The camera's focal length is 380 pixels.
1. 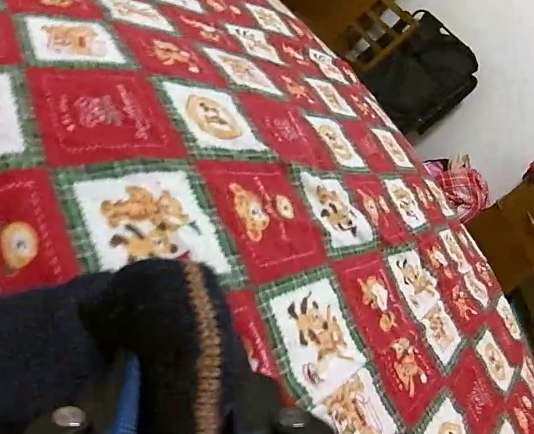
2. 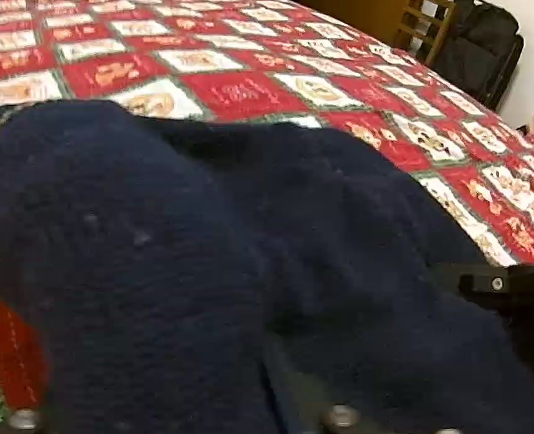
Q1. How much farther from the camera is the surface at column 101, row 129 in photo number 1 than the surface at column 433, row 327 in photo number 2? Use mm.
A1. 78 mm.

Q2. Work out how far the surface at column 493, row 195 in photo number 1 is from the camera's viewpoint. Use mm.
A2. 1752 mm.

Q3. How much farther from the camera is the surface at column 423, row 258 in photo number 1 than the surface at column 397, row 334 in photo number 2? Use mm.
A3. 294 mm.

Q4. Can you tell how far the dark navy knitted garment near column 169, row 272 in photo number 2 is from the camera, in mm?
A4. 78 mm.

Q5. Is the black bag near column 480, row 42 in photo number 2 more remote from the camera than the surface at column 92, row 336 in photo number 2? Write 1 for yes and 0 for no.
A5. 1

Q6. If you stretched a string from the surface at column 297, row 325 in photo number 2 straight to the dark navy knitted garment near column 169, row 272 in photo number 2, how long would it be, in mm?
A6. 65 mm.

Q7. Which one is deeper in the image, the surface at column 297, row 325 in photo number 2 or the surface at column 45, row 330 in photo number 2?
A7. The surface at column 297, row 325 in photo number 2.

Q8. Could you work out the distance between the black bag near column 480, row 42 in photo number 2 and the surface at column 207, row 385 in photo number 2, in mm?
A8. 2254 mm.

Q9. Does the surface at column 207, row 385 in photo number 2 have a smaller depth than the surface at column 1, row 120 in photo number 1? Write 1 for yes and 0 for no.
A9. 1

